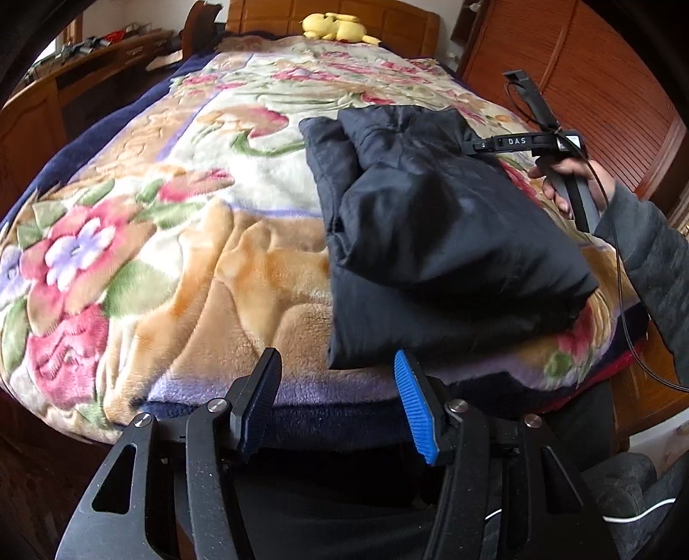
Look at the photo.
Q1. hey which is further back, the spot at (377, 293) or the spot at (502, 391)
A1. spot at (502, 391)

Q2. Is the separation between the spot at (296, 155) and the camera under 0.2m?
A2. no

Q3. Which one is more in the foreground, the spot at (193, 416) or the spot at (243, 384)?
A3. spot at (193, 416)

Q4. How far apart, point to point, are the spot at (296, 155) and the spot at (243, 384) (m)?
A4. 0.272

